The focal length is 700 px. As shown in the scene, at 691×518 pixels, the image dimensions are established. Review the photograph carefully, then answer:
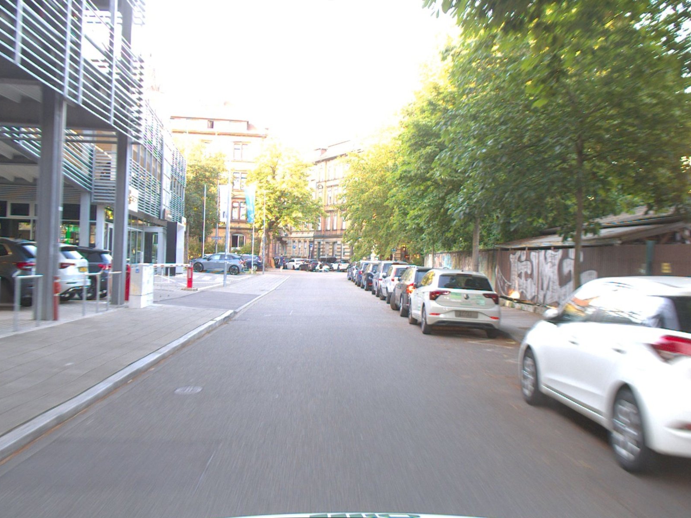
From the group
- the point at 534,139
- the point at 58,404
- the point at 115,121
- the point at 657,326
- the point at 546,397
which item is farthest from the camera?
the point at 115,121

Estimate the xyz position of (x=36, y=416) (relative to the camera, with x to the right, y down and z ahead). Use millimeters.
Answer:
(-2744, 1333, 6129)

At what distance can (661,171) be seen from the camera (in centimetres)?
1651

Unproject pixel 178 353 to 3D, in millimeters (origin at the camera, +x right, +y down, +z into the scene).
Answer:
(-2653, 1425, 10990)

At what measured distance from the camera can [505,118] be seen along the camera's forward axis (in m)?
15.6

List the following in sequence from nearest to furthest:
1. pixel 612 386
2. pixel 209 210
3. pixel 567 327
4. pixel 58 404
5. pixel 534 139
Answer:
pixel 612 386
pixel 58 404
pixel 567 327
pixel 534 139
pixel 209 210

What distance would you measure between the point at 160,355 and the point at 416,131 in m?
16.3

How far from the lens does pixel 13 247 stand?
1580cm

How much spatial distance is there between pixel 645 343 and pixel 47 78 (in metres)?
12.6

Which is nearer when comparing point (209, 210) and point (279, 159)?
point (209, 210)

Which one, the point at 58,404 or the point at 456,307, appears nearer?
the point at 58,404

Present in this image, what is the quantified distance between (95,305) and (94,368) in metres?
9.71

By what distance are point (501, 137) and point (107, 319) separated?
8855 mm

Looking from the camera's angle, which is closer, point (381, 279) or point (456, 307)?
point (456, 307)

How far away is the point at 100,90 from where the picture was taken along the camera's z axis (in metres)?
16.0

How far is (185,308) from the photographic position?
1843cm

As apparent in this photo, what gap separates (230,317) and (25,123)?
7672 millimetres

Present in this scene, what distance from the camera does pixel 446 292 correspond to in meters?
15.1

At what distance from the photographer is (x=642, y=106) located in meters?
15.7

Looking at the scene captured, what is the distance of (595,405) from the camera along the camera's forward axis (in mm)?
6283

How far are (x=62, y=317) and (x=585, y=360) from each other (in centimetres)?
1119

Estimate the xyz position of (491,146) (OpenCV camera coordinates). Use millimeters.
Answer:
(2990, -2180, 14317)

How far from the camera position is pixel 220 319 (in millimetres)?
16609
